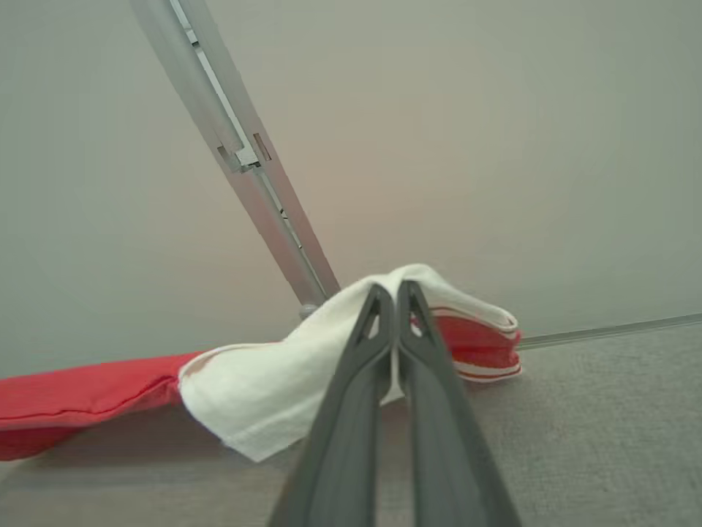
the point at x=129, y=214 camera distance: 524 millimeters
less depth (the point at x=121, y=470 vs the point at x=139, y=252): The point at x=121, y=470
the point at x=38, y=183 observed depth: 522 millimeters
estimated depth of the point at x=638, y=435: 180 millimeters
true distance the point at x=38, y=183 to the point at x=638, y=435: 716 millimeters
